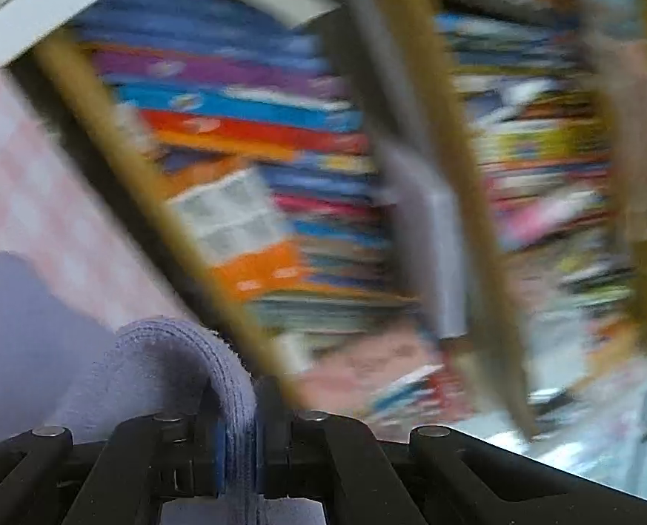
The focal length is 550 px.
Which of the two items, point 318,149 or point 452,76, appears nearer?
point 452,76

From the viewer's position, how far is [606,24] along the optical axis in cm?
51.7

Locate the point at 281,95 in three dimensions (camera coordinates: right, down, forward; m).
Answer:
(-0.038, -0.161, 0.519)

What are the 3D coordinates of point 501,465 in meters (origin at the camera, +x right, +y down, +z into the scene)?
(0.030, 0.033, 0.084)

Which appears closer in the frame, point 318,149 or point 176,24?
point 176,24

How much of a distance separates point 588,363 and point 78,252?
73.6 centimetres

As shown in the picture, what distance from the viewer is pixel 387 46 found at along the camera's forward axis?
554 mm

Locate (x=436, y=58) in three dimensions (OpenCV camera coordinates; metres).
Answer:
(0.105, -0.181, 0.466)

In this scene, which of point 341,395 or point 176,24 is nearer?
point 176,24

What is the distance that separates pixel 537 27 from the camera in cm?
54.5

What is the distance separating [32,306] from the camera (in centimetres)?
27.1

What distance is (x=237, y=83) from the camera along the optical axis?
499 mm

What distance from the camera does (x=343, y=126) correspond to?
0.558 meters

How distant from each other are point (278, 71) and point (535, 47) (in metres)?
0.296

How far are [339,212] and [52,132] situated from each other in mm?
313

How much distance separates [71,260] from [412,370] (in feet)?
1.497

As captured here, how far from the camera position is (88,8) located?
41.7 centimetres

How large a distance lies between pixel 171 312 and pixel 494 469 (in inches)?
17.02

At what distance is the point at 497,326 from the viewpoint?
0.756 meters

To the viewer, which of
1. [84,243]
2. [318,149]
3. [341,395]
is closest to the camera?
[84,243]

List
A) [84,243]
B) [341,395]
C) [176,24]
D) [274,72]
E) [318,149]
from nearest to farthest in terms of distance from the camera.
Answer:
1. [84,243]
2. [176,24]
3. [274,72]
4. [318,149]
5. [341,395]

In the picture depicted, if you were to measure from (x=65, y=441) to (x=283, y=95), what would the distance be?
1.559 ft

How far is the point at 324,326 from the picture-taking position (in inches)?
27.21
